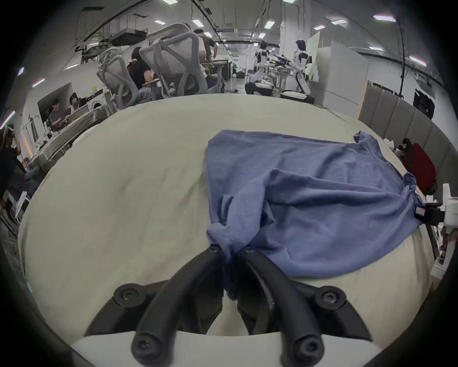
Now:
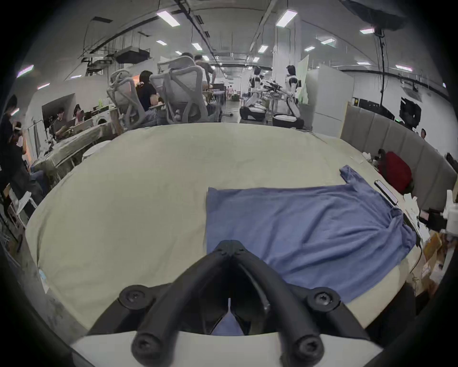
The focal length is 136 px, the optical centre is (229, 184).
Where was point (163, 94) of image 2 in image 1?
[155, 66]
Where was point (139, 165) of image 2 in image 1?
[111, 149]
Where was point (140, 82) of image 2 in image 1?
[133, 59]
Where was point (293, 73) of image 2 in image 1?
[303, 48]
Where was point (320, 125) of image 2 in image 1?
[331, 105]
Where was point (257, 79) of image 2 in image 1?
[264, 53]
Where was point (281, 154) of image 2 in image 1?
[300, 129]
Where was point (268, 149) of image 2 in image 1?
[282, 121]
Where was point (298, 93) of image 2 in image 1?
[308, 69]
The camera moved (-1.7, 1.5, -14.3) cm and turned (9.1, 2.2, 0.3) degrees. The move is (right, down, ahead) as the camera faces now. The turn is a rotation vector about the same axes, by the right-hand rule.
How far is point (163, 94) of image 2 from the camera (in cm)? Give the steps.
Same point in image 1: (155, 66)
Lens distortion: too large to triangulate
Depth by eye ≈ 94.3 cm
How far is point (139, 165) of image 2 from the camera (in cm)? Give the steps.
Same point in image 1: (111, 149)
Lens distortion: too large to triangulate
Depth by eye ≈ 42.3 cm
